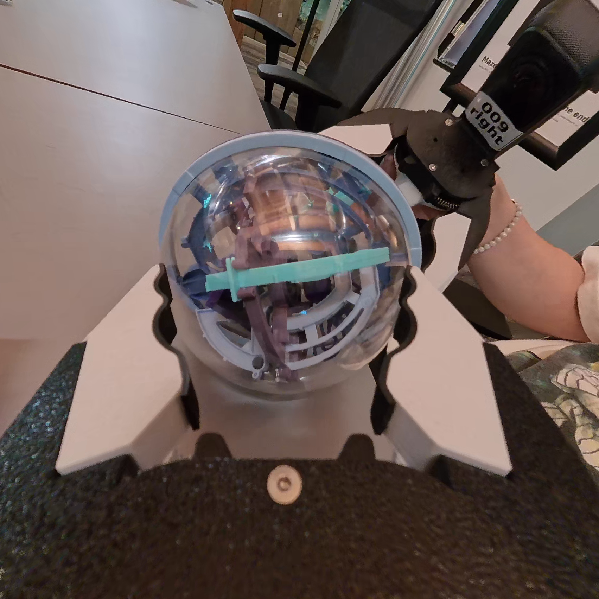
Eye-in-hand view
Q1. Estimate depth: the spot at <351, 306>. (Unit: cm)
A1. 13.8 centimeters

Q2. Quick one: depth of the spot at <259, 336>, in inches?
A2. 5.1 inches

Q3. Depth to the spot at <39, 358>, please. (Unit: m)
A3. 0.180 meters

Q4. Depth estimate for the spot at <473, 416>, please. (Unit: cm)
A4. 6.9 centimeters

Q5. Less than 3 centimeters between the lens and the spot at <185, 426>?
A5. no

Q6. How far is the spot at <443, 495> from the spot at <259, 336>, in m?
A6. 0.092 meters

